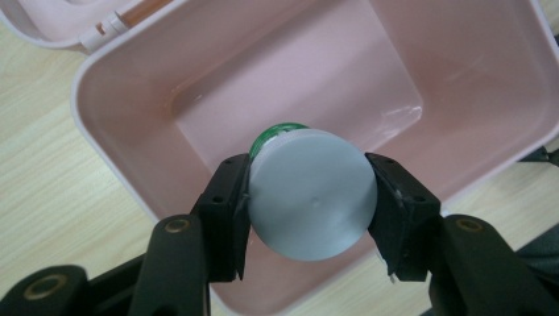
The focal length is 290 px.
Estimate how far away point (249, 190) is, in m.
0.089
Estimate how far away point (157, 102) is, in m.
0.243
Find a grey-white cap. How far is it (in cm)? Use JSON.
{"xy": [310, 191], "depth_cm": 8.9}
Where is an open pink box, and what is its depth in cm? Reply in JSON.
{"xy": [132, 84], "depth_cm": 17.6}
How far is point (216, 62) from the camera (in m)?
0.248
